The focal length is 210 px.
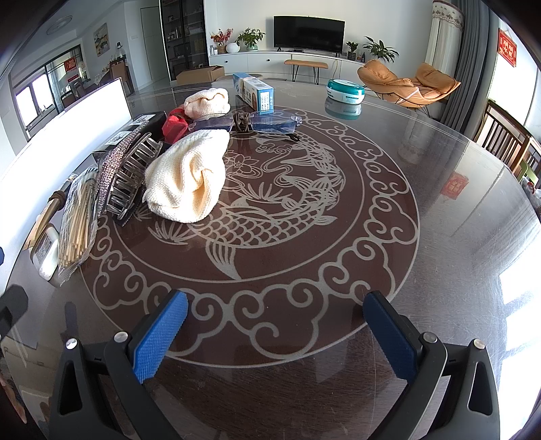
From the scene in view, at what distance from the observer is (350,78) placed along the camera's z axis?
1943 millimetres

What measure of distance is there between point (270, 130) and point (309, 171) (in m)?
0.091

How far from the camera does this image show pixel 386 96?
4.201 ft

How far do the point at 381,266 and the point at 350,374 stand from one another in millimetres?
75

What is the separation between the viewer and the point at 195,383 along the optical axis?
3.35 inches

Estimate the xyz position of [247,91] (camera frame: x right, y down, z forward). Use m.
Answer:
(-0.041, -0.219, 0.273)

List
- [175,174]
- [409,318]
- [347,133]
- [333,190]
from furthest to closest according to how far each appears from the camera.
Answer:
1. [347,133]
2. [333,190]
3. [175,174]
4. [409,318]

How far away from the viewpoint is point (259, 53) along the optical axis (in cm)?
199.4

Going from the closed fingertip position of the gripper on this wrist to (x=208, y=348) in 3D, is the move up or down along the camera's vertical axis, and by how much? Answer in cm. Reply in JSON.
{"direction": "down", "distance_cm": 2.9}

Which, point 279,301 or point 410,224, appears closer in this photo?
point 279,301

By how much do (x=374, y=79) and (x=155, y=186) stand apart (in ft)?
6.346

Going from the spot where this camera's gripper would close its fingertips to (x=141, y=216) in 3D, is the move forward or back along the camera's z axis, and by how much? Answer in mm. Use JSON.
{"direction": "forward", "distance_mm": 27}

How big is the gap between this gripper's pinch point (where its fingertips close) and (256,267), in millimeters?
17

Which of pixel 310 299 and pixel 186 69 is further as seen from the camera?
pixel 186 69

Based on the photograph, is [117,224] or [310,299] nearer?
[310,299]

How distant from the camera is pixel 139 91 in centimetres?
252.5

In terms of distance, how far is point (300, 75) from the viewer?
2064 millimetres

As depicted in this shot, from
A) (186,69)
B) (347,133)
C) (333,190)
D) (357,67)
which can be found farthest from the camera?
(186,69)

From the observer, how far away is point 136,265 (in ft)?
0.420

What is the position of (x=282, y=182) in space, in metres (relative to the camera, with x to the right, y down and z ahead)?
(0.008, -0.042, 0.177)

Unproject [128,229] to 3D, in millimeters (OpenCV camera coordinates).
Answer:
(-125, -1, 147)

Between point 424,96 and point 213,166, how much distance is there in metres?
2.061

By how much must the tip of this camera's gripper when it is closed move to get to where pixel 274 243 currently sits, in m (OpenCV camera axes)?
(0.000, -0.028, 0.011)

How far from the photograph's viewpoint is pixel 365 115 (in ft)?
0.959

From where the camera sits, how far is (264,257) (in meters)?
0.134

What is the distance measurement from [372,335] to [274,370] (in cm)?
6.0

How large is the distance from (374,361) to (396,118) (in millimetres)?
407
